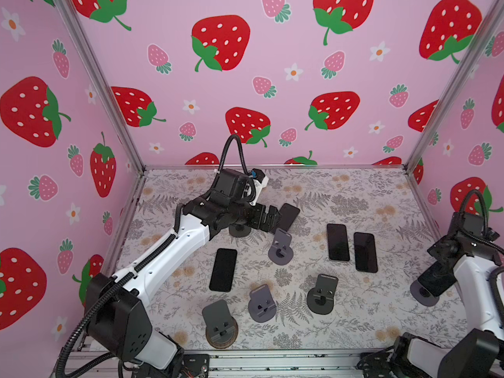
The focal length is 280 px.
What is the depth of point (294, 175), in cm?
121.2
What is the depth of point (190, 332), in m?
0.818
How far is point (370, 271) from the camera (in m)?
0.930
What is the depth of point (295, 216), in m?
1.061
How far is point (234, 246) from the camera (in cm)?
99.4
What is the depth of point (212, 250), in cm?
98.1
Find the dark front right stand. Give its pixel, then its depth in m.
(321, 299), 0.825 m
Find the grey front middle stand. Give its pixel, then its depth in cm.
(262, 307), 80.3 cm
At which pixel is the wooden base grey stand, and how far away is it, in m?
(222, 328), 0.760 m
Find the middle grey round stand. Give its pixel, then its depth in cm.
(281, 252), 91.6 cm
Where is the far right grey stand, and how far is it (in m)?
(417, 289), 0.899 m
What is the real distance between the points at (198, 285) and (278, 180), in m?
0.531
